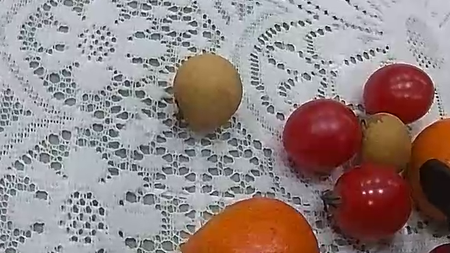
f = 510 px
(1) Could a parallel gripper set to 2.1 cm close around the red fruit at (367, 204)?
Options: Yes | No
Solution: No
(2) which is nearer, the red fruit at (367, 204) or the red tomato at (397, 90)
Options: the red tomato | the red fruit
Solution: the red fruit
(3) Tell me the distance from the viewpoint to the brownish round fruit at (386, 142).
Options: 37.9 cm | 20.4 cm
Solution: 20.4 cm
